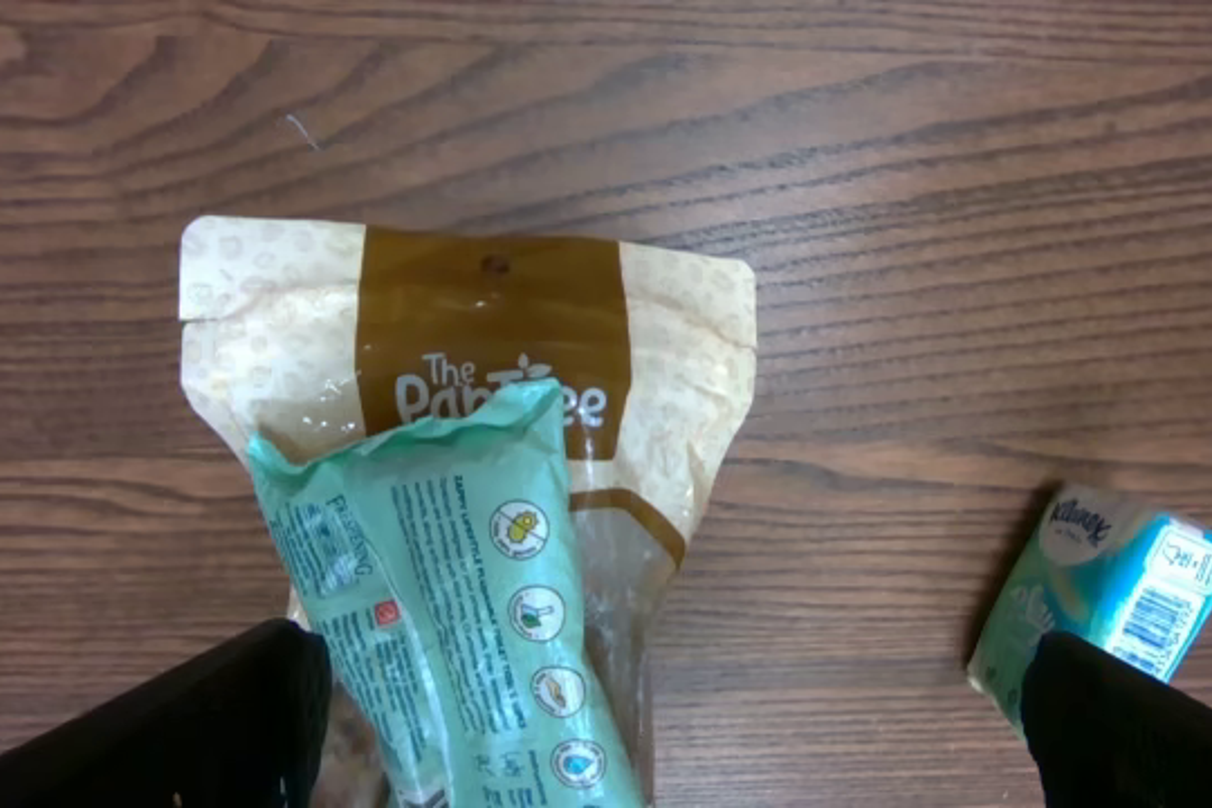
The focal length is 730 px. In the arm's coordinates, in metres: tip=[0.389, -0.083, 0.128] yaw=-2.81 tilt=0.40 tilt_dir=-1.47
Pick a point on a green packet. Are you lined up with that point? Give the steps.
Green packet: at (420, 524)
Where the gripper would land: (629, 505)
Gap right in the picture ≈ -0.046 m
Gap up in the picture ≈ 0.003 m
Picture right, in the arm's axes = (cos(yaw), sin(yaw)) = (cos(-2.81), sin(-2.81)) = (-0.946, -0.326)
Picture up, in the arm's axes = (-sin(yaw), cos(yaw)) = (0.326, -0.946)
Move = gap right × picture right + gap up × picture up = -0.046 × (-0.946, -0.326) + 0.003 × (0.326, -0.946) = (0.044, 0.012) m
Target = tip + move = (0.389, -0.083) + (0.044, 0.012) = (0.433, -0.071) m
Distance to move = √(0.044² + 0.012²) = 0.046 m
Lined up (within 0.02 m)? 0.046 ≥ 0.02, so no
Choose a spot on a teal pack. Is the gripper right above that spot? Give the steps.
Teal pack: at (1123, 571)
Where the gripper would land: (629, 505)
Gap right in the picture ≈ 0.131 m
Gap up in the picture ≈ -0.016 m
Picture right, in the arm's axes = (cos(yaw), sin(yaw)) = (cos(-2.81), sin(-2.81)) = (-0.946, -0.326)
Picture up, in the arm's axes = (-sin(yaw), cos(yaw)) = (0.326, -0.946)
Move = gap right × picture right + gap up × picture up = 0.131 × (-0.946, -0.326) + (-0.016) × (0.326, -0.946) = (-0.129, -0.028) m
Target = tip + move = (0.389, -0.083) + (-0.129, -0.028) = (0.260, -0.111) m
Distance to move = √((-0.129)² + (-0.028)²) = 0.132 m
Lined up (within 0.02 m)? 0.132 ≥ 0.02, so no
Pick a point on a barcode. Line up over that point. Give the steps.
Barcode: at (1152, 636)
Where the gripper would land: (629, 505)
Gap right in the picture ≈ 0.137 m
Gap up in the picture ≈ -0.032 m
Picture right, in the arm's axes = (cos(yaw), sin(yaw)) = (cos(-2.81), sin(-2.81)) = (-0.946, -0.326)
Picture up, in the arm's axes = (-sin(yaw), cos(yaw)) = (0.326, -0.946)
Move = gap right × picture right + gap up × picture up = 0.137 × (-0.946, -0.326) + (-0.032) × (0.326, -0.946) = (-0.140, -0.014) m
Target = tip + move = (0.389, -0.083) + (-0.140, -0.014) = (0.249, -0.097) m
Distance to move = √((-0.140)² + (-0.014)²) = 0.141 m
Lined up before moving (within 0.02 m)? 0.141 ≥ 0.02, so no
